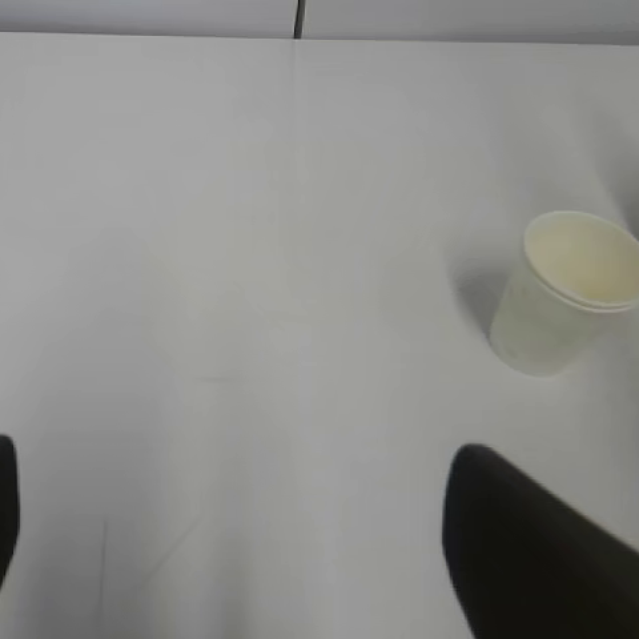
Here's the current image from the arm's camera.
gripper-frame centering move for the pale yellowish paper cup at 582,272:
0.213 m to the right; 0.058 m down
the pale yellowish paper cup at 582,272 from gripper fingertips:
0.359 m
